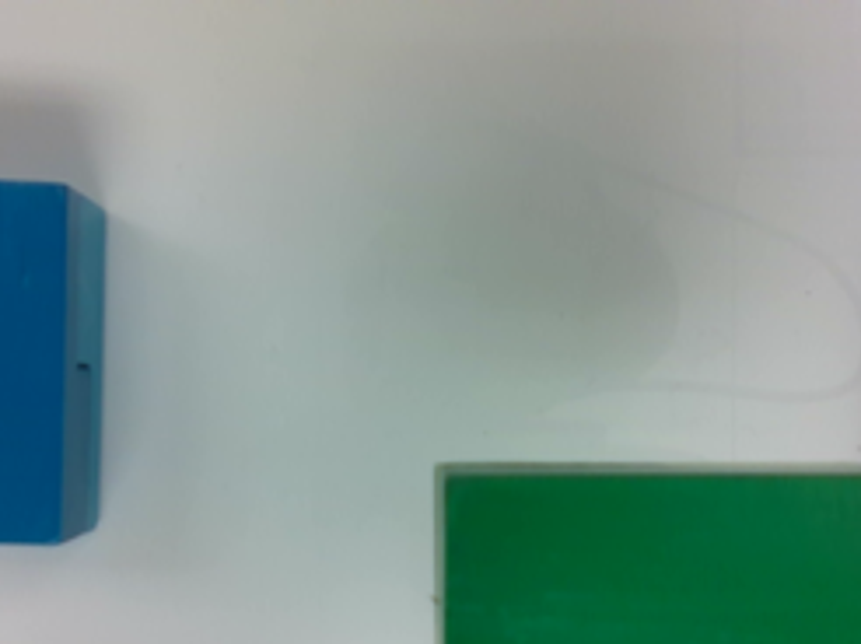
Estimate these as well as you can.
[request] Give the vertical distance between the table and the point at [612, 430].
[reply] Around 0.0 inches
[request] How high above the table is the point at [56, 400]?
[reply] Around 1.1 inches
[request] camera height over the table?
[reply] Around 9.3 inches
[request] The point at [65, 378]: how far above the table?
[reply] Around 1.1 inches
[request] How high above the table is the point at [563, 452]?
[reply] Around 0.0 inches
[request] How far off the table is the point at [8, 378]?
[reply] Around 1.1 inches
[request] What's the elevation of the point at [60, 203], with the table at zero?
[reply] Around 1.1 inches
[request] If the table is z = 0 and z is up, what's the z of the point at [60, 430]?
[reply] Around 1.1 inches
